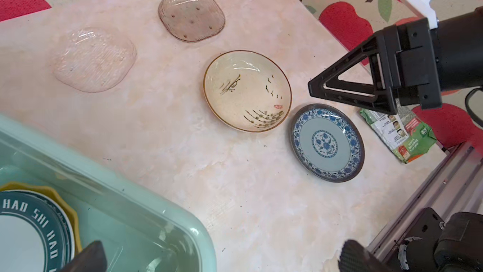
Drag the plastic bin near (168,216) horizontally toward the nearest side edge of the frame. Which of its sides is at the back, right or left?
[a] left
[b] right
b

Which side should I shove the plastic bin near (168,216) from, left or right, so it slides out of the frame across the more distant side edge?
[a] right
[b] left
b

